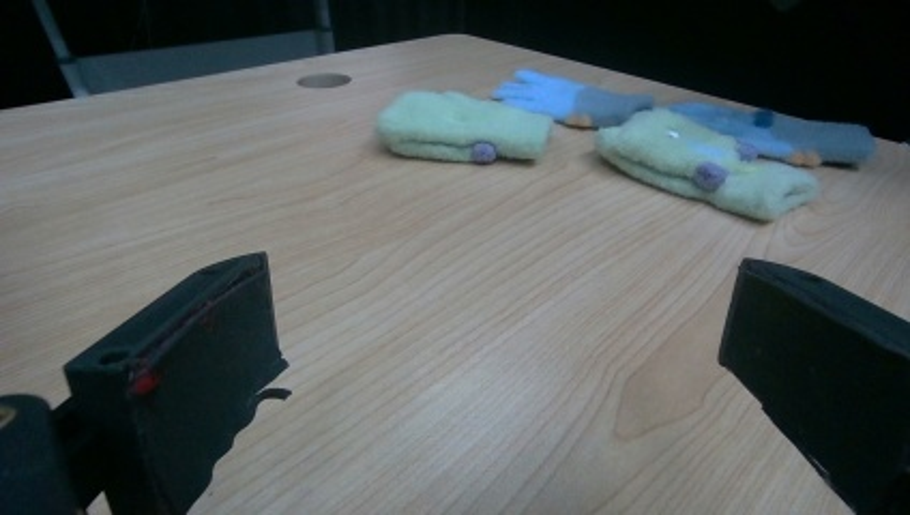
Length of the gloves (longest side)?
~106 mm.
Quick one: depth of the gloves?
~293 mm.
